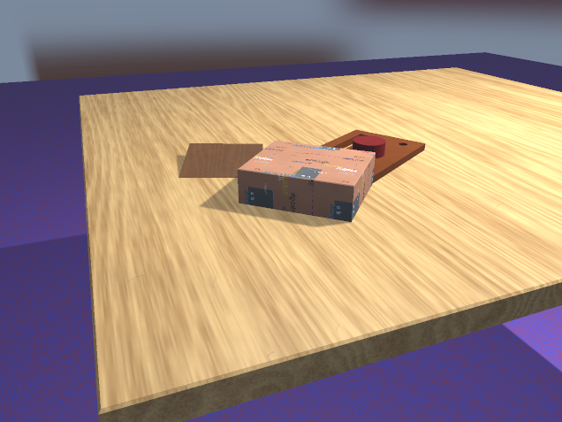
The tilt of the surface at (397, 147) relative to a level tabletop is 2°.
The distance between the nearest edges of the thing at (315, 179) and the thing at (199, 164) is 0.008 m.
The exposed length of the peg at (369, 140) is 0.018 m.
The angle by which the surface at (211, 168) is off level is 12°.
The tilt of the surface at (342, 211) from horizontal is 90°.
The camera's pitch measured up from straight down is 64°.
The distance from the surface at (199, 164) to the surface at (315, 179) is 0.199 m.
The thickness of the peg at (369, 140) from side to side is 0.044 m.
